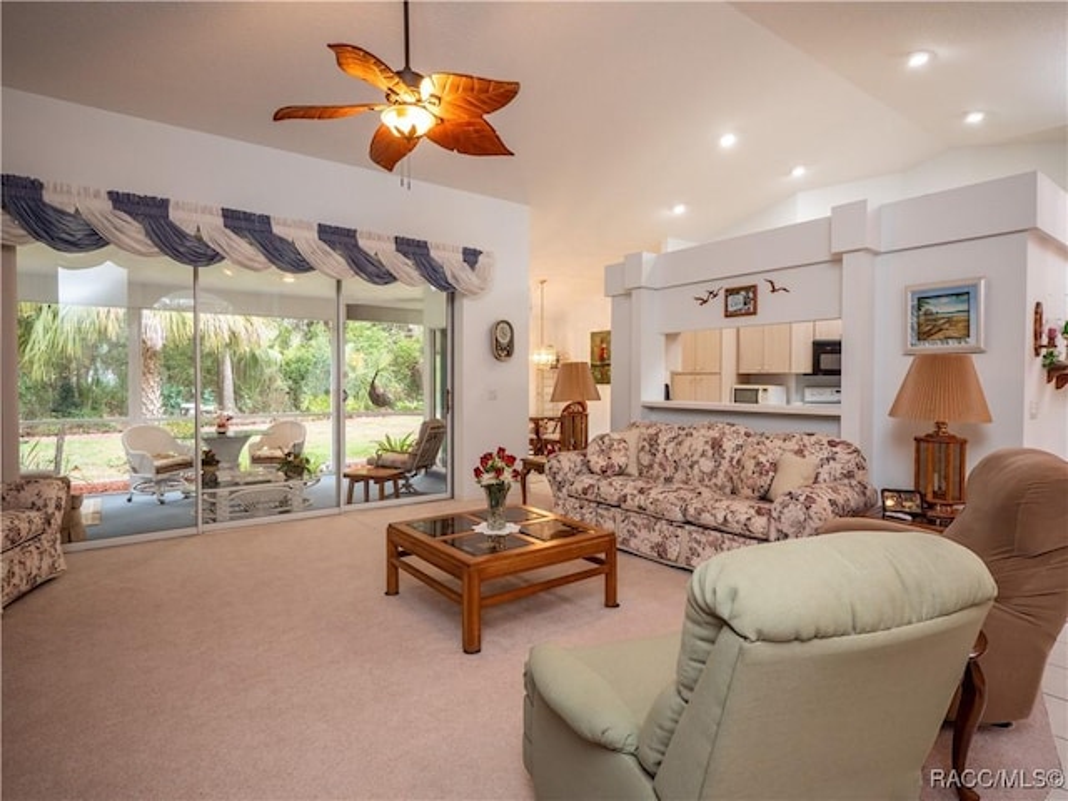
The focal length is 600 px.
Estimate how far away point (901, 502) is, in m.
3.44
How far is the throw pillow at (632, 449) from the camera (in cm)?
486.1
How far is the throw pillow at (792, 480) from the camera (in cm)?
382.0
